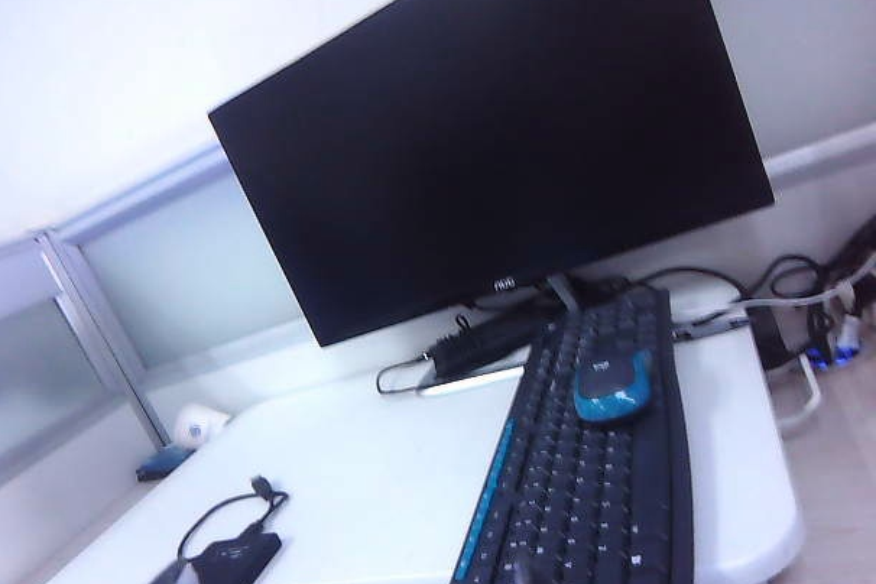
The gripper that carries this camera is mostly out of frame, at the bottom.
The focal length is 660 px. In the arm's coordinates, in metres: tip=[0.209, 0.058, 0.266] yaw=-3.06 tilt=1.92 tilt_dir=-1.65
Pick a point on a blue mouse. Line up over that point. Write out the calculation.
Blue mouse: at (610, 378)
Spot straight below the gripper: below the picture
Gap right in the picture ≈ 0.103 m
Gap up in the picture ≈ 0.377 m
Picture right, in the arm's axes = (cos(yaw), sin(yaw)) = (cos(-3.06), sin(-3.06)) = (-0.997, -0.082)
Picture up, in the arm's axes = (-sin(yaw), cos(yaw)) = (0.082, -0.997)
Move = gap right × picture right + gap up × picture up = 0.103 × (-0.997, -0.082) + 0.377 × (0.082, -0.997) = (-0.072, -0.384) m
Goal = tip + move = (0.209, 0.058) + (-0.072, -0.384) = (0.137, -0.326) m
Length of the move = √((-0.072)² + (-0.384)²) = 0.391 m
Lined up to begin with (within 0.02 m)? 0.391 ≥ 0.02, so no
